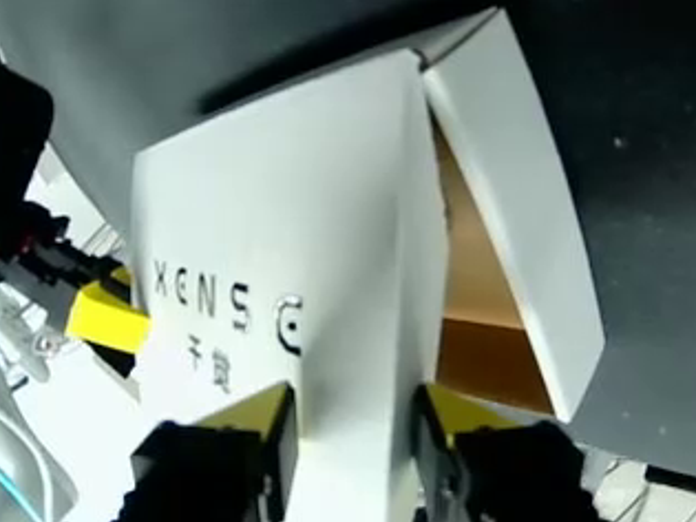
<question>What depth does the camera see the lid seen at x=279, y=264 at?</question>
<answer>133 millimeters</answer>
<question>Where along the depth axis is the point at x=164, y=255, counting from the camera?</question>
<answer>217 millimeters</answer>
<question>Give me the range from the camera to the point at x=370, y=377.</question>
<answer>107 millimeters</answer>
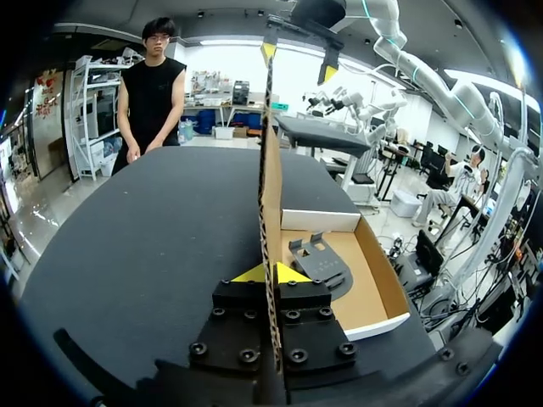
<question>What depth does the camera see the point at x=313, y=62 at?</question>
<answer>3600 millimeters</answer>
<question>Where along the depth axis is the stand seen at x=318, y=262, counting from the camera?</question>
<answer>217 millimeters</answer>
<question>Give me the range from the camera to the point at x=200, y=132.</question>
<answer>3950 millimeters</answer>
